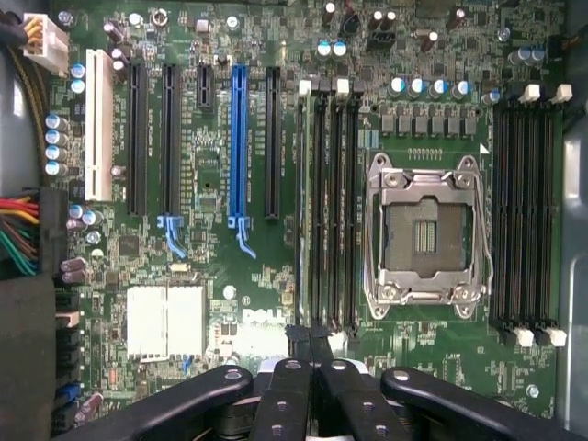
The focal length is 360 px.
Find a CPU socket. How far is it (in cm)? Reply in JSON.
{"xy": [427, 256], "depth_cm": 22.6}
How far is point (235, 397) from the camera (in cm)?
9.4
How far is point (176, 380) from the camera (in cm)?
22.4
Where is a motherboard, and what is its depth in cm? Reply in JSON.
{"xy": [340, 165], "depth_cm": 22.4}
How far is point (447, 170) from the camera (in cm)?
22.5
